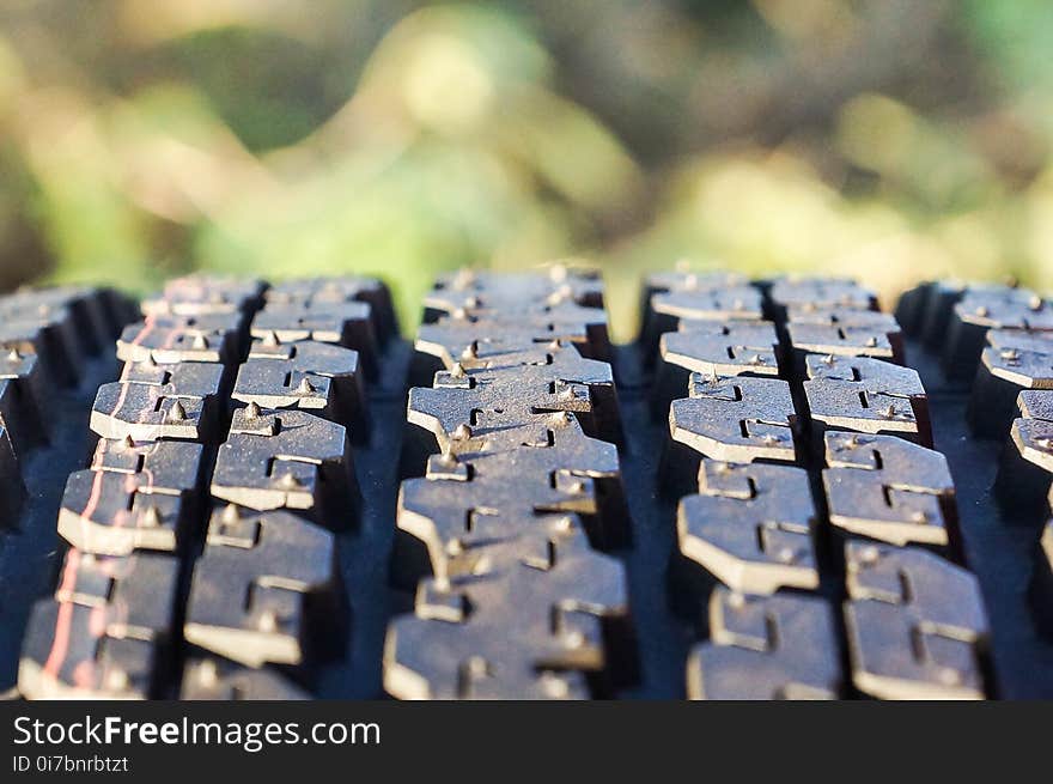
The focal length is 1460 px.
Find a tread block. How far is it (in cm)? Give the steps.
Location: (511, 621)
Opposite edges: (384, 676), (624, 576)
Span in the image = √((624 - 384)² + (676 - 576)²) = 260 px
True span ≈ 4.0 cm
Distance = focal length × true span / span in the image = 1460 × 4.0 / 260 = 22.5 cm
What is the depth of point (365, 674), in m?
0.239
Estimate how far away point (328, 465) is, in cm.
25.8
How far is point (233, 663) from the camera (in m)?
0.226
